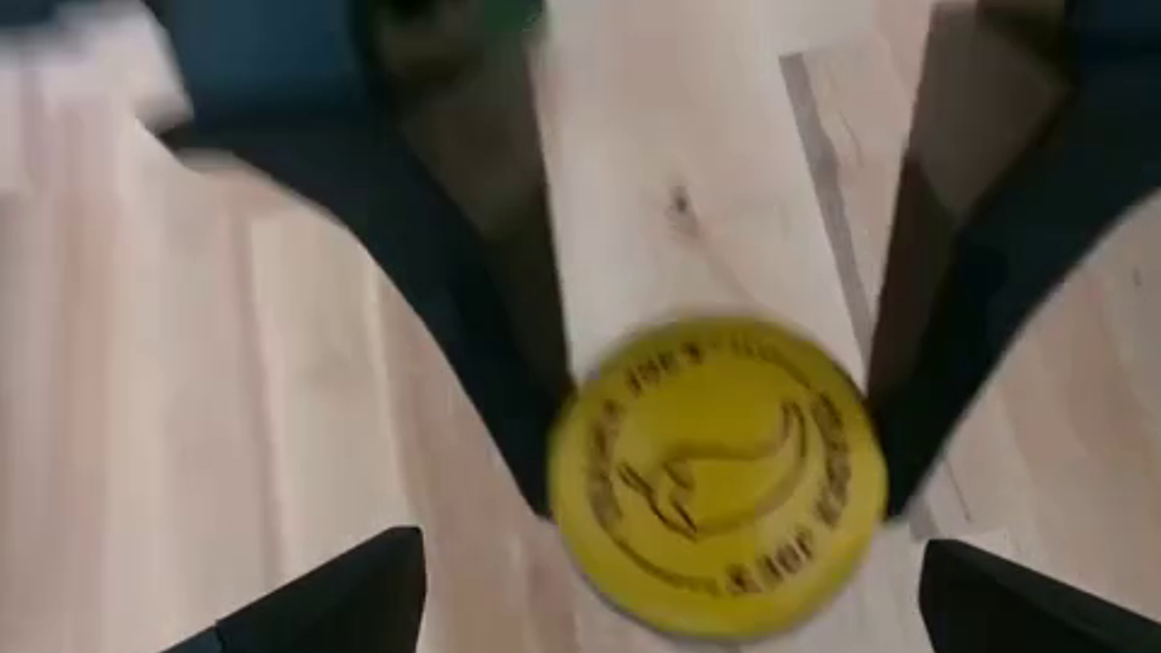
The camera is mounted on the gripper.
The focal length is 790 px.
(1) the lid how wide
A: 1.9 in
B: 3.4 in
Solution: A
